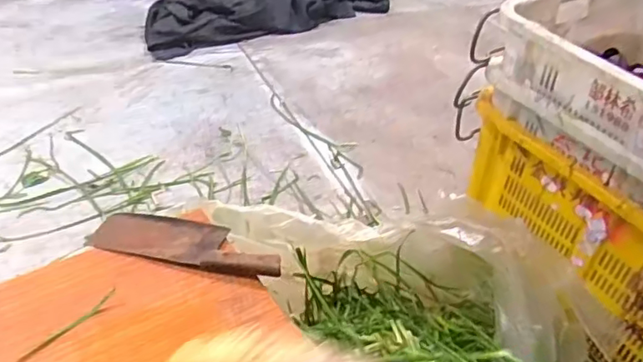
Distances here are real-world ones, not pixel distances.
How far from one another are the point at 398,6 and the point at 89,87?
5.047 feet

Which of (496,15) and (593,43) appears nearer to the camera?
(496,15)

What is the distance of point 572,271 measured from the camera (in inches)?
39.75

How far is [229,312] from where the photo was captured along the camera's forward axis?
2.417 feet

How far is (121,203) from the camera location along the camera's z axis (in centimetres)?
136.7

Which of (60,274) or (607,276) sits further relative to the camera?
(607,276)

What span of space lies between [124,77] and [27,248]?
0.794m

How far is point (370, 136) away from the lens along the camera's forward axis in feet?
5.623

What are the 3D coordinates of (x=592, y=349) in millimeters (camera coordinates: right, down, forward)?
(502, 312, 1054)

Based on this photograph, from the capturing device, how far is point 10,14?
2219mm

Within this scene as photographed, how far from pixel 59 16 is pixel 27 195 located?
1.164m

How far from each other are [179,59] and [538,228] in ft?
4.554

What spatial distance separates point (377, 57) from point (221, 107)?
2.316 ft

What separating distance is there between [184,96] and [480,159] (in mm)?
1010

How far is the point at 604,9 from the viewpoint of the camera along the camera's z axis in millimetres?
1279

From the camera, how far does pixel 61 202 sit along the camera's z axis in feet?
4.493

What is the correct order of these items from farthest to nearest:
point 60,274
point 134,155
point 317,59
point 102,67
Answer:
point 317,59 → point 102,67 → point 134,155 → point 60,274

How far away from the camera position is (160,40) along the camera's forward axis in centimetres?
205.7

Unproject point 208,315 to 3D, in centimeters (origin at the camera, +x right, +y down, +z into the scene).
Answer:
(-14.6, 17.3, 73.2)

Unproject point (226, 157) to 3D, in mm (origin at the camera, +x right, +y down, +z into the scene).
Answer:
(-262, -66, 1575)

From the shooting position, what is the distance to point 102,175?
146.4 centimetres

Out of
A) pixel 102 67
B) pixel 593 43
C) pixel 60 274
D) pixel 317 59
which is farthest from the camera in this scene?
pixel 317 59

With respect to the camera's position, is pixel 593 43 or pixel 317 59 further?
pixel 317 59
